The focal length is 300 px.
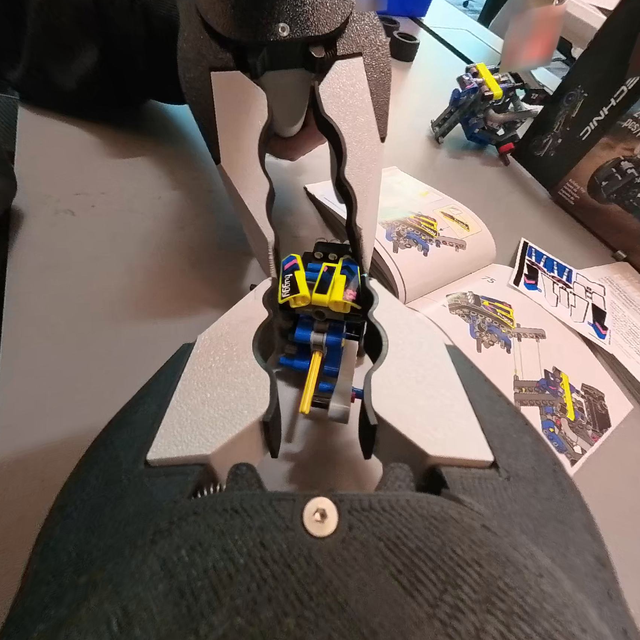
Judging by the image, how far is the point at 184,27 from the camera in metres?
0.13

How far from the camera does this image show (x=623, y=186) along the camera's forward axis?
0.26m

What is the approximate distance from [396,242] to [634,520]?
0.668ft

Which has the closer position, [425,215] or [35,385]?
[35,385]

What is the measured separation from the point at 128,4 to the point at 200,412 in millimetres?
288

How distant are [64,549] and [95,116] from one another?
33.6cm

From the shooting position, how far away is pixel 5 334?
0.16 metres

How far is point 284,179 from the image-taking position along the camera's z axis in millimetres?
256

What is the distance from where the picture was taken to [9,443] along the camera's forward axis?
0.14 meters

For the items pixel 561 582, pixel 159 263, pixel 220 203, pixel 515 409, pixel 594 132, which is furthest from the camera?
pixel 594 132

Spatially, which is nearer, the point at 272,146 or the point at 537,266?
the point at 272,146

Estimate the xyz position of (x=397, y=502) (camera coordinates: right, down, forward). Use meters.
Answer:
(0.013, 0.031, 0.053)

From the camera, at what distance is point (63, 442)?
140mm

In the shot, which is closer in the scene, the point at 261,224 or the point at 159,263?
the point at 261,224

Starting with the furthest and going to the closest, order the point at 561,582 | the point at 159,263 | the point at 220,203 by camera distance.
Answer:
1. the point at 220,203
2. the point at 159,263
3. the point at 561,582

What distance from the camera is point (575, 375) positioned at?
0.20 m

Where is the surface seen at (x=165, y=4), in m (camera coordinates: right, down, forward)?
(-0.105, -0.215, 0.194)

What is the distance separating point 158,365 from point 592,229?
391mm

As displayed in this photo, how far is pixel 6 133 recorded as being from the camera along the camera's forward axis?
0.769 feet

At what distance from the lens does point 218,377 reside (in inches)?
3.19

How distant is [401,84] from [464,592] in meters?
0.51

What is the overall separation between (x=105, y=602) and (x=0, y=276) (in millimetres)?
213

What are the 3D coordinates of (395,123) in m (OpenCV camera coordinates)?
(0.086, -0.227, 0.335)
